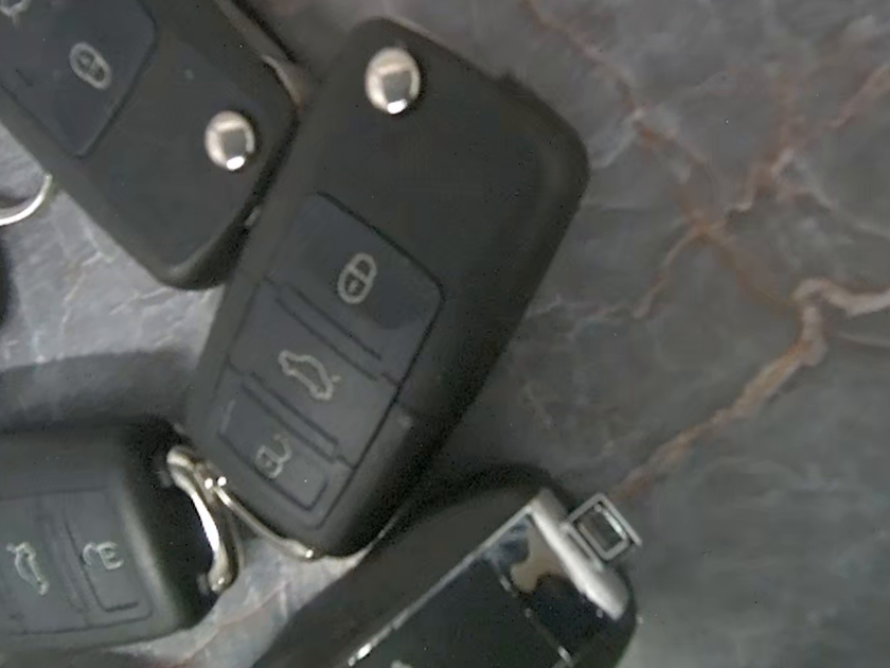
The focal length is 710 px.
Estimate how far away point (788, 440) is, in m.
0.089
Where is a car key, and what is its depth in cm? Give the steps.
Location: (423, 195)
Opposite edges: (249, 235), (494, 361)
Apparent size = sqrt((494 - 249)^2 + (361 - 235)^2) = 276 px
Physical size: about 3.3 cm
Depth = focal length * physical size / apparent size = 710 * 3.3 / 276 = 8.5 cm
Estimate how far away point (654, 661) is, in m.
0.100
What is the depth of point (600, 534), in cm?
8.9
